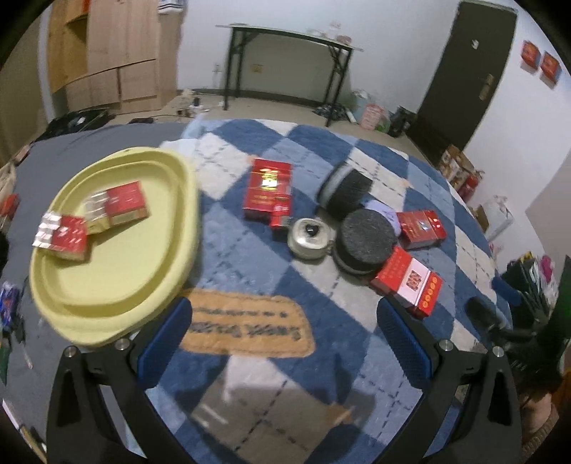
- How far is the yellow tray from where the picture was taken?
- 191 mm.
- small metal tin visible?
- Yes.
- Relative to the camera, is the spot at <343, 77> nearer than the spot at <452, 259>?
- No.
